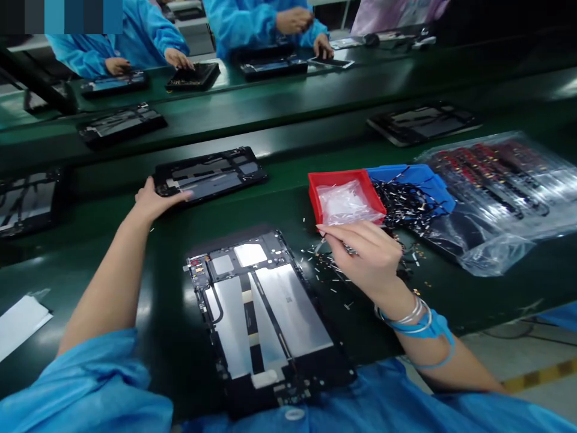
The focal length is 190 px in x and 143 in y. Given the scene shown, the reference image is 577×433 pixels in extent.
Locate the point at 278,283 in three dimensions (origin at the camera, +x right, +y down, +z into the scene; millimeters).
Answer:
(-14, 124, 262)

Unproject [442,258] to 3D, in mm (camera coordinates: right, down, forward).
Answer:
(263, 97, 353)

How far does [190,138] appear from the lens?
1.738 ft

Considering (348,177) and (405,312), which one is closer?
(405,312)

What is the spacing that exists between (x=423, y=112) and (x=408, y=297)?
2.042 ft

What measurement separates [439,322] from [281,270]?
18.8 centimetres

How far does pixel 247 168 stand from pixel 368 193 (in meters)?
0.27

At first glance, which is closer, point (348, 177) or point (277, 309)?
point (277, 309)

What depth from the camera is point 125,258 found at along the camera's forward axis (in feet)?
0.78

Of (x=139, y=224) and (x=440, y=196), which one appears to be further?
(x=440, y=196)

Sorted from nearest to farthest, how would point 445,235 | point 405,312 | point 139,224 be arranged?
1. point 405,312
2. point 139,224
3. point 445,235

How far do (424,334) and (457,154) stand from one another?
439mm

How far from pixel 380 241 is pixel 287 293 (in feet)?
0.50

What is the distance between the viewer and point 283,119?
22.55 inches

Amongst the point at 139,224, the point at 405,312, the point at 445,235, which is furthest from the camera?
the point at 445,235

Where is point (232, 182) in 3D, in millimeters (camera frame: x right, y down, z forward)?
(-125, -100, 401)

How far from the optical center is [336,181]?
0.39m

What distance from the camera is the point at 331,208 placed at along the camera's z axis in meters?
0.33

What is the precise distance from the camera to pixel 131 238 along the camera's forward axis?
0.25 metres

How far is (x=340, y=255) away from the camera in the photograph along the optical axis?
0.734 feet

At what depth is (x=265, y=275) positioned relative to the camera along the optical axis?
266 mm

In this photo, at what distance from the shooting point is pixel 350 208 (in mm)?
349

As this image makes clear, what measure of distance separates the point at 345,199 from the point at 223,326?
0.33 metres
